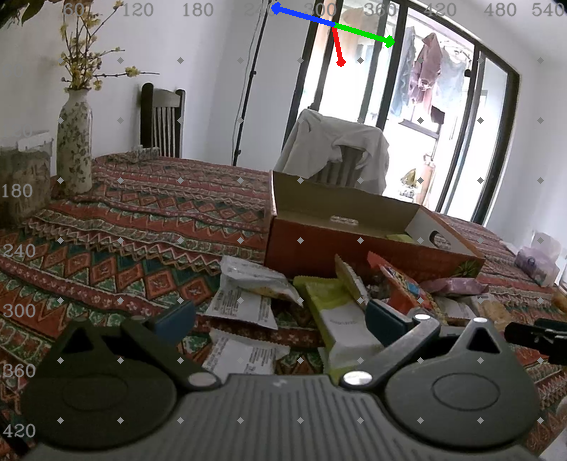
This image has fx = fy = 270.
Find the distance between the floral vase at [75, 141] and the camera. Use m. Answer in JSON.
{"estimate_m": 0.333}

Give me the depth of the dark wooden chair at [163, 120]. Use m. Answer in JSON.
{"estimate_m": 0.906}

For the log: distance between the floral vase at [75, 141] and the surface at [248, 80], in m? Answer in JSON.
{"estimate_m": 1.510}

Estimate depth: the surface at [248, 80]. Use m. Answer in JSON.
{"estimate_m": 1.575}

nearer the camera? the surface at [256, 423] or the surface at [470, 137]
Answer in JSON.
{"estimate": "surface at [256, 423]"}

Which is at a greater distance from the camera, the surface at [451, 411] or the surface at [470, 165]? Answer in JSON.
{"estimate": "surface at [470, 165]"}

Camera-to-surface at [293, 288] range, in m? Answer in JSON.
{"estimate_m": 0.251}

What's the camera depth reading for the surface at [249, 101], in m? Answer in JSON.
{"estimate_m": 1.810}

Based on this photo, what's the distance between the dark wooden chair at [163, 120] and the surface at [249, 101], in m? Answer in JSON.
{"estimate_m": 1.068}

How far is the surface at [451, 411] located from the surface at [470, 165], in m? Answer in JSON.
{"estimate_m": 3.090}

